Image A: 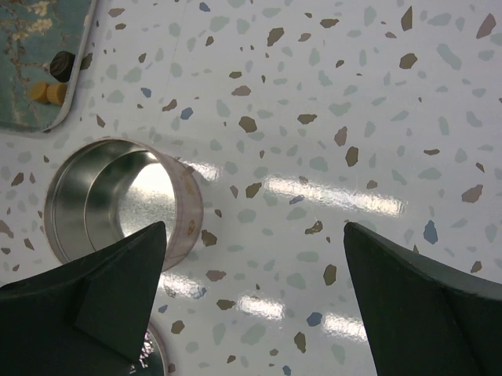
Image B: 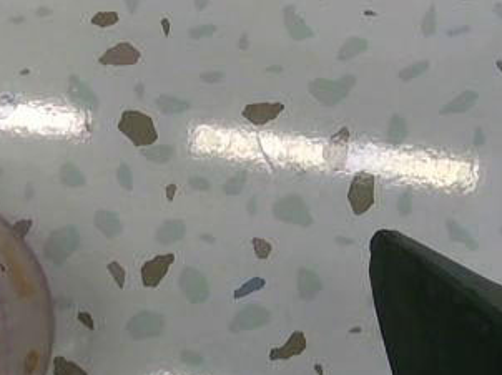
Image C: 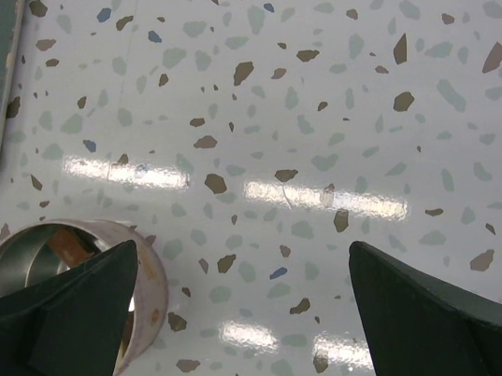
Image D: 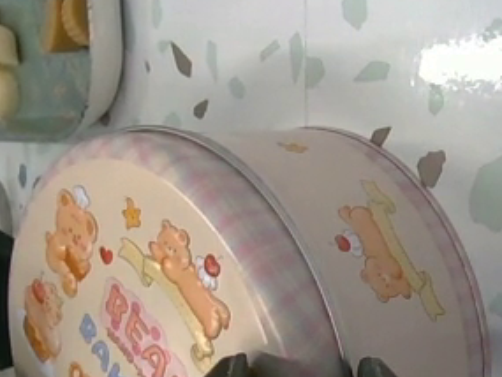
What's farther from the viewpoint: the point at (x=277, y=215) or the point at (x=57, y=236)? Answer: the point at (x=57, y=236)
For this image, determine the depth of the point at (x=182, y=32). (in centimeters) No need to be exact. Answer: approximately 28 centimetres
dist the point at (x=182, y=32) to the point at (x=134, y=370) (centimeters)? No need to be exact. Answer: approximately 15 centimetres
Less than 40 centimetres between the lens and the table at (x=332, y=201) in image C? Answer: yep
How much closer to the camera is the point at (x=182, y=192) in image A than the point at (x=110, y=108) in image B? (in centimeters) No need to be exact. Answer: 4 centimetres
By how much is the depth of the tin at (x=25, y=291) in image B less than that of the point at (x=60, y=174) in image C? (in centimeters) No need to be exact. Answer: 5 centimetres
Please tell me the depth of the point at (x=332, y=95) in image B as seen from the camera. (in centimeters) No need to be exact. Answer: approximately 32 centimetres
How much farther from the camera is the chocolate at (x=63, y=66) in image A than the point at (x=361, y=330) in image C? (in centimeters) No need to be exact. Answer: 5 centimetres
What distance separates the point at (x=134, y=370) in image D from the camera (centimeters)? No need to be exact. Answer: approximately 18 centimetres
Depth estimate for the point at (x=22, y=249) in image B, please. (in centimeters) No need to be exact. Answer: approximately 31 centimetres
